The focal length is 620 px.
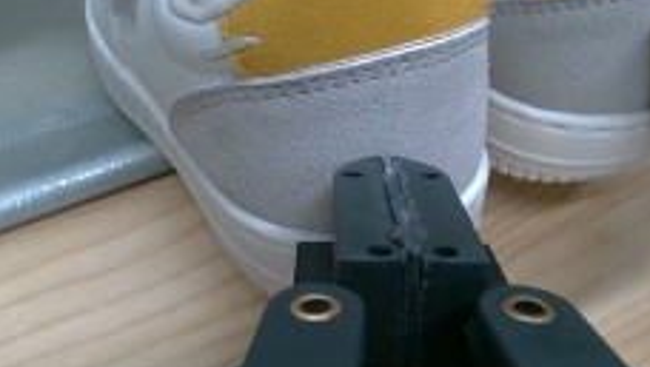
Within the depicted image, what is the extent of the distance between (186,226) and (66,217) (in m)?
0.032

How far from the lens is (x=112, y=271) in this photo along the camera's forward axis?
0.500 feet

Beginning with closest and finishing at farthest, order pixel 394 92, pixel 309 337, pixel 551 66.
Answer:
pixel 309 337 < pixel 394 92 < pixel 551 66

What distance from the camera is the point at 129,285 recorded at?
15.0cm

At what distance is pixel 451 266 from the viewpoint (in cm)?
7.2

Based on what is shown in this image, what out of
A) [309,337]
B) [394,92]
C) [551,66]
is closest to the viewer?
[309,337]

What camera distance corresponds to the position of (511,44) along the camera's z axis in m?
0.136

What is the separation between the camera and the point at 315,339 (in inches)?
2.44

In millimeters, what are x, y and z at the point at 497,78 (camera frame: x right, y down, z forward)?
(40, -25, 144)

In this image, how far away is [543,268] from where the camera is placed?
6.33 inches

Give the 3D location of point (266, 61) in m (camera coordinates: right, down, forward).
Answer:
(-0.008, -0.017, 0.084)

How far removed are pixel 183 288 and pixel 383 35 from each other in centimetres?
9.2

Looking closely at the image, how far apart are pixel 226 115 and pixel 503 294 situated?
4.6 centimetres

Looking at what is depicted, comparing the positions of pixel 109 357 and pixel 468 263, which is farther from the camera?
pixel 109 357

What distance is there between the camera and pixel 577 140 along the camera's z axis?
14.3 cm

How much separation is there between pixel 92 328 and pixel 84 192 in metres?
0.038

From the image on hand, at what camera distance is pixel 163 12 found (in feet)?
0.301

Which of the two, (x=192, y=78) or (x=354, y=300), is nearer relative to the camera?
(x=354, y=300)

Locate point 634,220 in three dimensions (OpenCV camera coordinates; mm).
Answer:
(87, 10, 174)

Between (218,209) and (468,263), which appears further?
(218,209)

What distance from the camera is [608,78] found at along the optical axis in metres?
0.135

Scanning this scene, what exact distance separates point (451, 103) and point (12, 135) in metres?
0.139

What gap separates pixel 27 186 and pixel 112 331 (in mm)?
48
